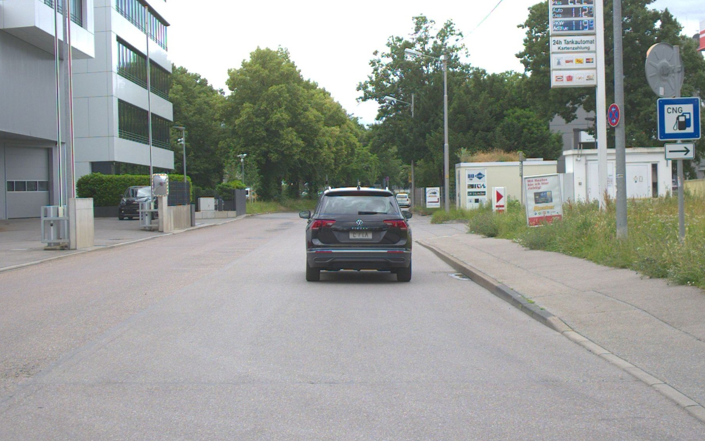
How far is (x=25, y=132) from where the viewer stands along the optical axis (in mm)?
58845

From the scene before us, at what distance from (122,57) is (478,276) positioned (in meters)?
53.2

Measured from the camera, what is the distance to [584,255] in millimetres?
25879

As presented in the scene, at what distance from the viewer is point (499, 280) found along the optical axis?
70.4 feet

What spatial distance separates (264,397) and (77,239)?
28.4m

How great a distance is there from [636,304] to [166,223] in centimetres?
4139

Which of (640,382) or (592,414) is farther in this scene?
(640,382)

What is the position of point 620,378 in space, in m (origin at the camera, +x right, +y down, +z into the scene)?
(2.15, 1.25, 10.87)

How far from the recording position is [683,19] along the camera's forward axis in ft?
237

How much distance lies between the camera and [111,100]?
246 feet

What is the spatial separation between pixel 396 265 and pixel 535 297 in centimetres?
428

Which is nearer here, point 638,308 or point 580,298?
point 638,308

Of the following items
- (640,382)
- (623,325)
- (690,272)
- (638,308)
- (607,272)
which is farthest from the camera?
(607,272)

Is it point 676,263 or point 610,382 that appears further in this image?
point 676,263

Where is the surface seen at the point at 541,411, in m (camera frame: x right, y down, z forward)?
(1.29, 1.29, 9.24)

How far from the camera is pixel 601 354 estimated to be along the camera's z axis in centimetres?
1252

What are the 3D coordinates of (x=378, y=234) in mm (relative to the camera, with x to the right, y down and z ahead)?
(428, 222, 21934)

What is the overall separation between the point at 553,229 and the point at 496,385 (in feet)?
69.2

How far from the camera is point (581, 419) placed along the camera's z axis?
893 cm

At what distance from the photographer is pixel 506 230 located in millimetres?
38632

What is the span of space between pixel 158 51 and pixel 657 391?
47.7 metres

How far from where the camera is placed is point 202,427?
865 cm

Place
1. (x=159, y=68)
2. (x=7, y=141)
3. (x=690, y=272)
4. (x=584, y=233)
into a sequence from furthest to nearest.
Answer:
(x=7, y=141)
(x=159, y=68)
(x=584, y=233)
(x=690, y=272)
